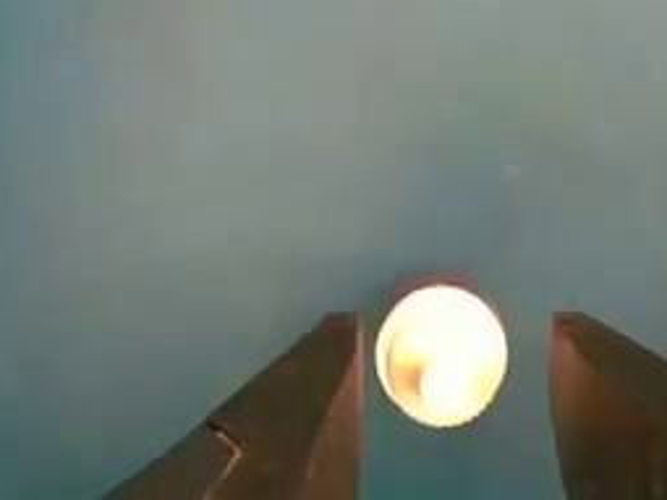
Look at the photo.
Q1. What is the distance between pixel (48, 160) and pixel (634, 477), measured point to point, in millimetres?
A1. 113 mm

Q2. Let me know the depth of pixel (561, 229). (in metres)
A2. 0.146 m

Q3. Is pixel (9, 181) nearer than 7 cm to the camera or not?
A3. no

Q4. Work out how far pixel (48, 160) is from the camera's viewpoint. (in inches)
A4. 6.0 in

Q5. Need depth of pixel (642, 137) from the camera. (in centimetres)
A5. 14.4 cm

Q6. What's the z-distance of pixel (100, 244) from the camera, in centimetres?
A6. 15.3 cm

